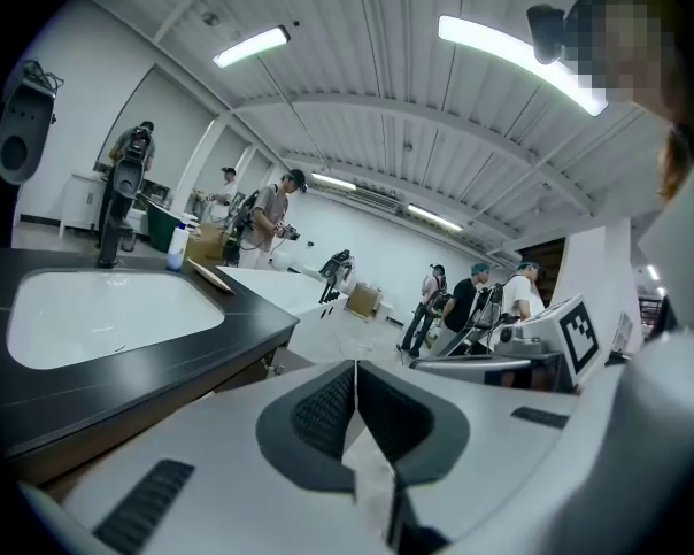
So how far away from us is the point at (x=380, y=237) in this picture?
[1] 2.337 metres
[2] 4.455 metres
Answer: 2
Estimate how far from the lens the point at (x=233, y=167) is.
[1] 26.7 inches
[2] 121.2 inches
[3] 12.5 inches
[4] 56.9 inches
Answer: 2
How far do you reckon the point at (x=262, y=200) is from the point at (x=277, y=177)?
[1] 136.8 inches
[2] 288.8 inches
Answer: 1
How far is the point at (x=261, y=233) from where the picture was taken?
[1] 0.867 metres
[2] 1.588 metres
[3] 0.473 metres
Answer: 2
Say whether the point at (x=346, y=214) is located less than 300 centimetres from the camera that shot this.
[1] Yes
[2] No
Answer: 2
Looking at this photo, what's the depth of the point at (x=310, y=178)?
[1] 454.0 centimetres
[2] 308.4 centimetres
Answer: 1
